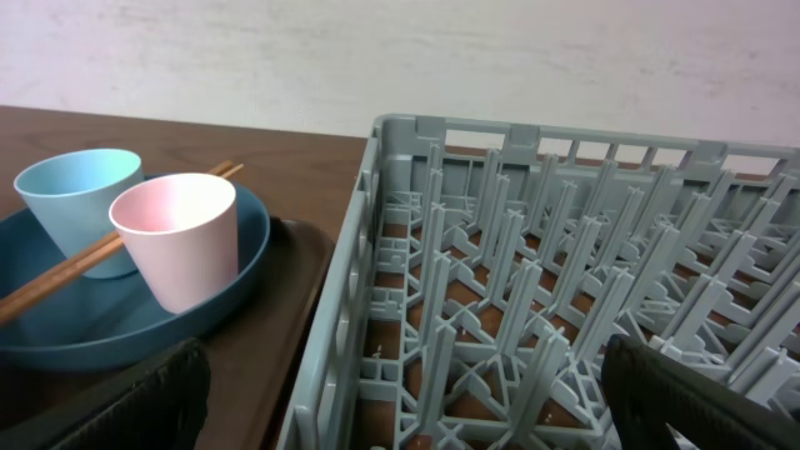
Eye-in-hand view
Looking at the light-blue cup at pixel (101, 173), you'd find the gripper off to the right in this shot.
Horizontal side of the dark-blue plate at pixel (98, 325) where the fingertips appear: right
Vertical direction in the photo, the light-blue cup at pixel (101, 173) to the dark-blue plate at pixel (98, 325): down.
